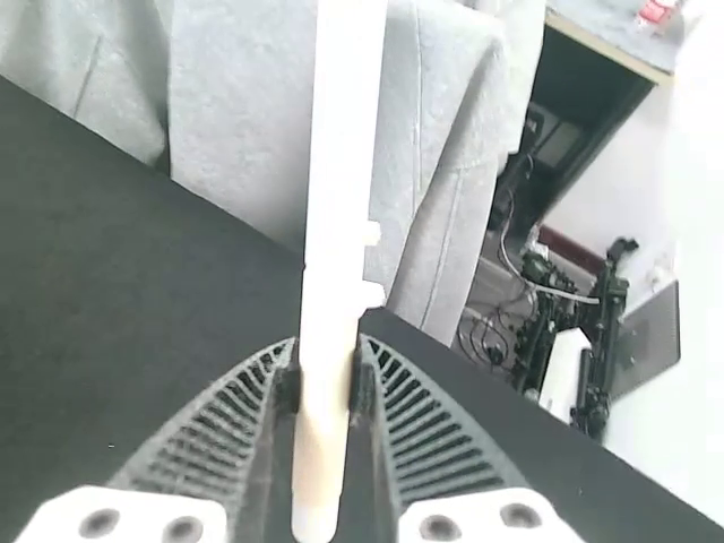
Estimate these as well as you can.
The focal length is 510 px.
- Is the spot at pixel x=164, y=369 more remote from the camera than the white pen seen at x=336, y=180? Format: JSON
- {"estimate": true}
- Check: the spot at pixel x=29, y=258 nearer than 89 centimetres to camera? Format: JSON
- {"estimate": true}
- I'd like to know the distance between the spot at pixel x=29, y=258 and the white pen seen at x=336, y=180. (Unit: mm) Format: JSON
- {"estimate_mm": 383}
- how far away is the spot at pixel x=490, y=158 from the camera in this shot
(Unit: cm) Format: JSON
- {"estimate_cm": 47.6}
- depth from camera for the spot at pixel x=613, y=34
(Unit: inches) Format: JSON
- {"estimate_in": 48.5}
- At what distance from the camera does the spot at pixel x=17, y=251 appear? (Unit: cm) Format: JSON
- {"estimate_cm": 40.3}
